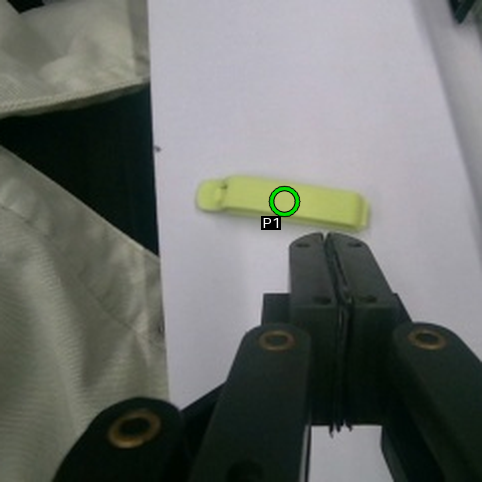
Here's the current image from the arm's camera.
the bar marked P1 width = 15 millimeters.
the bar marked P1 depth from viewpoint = 170 millimeters.
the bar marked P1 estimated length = 69 millimeters.
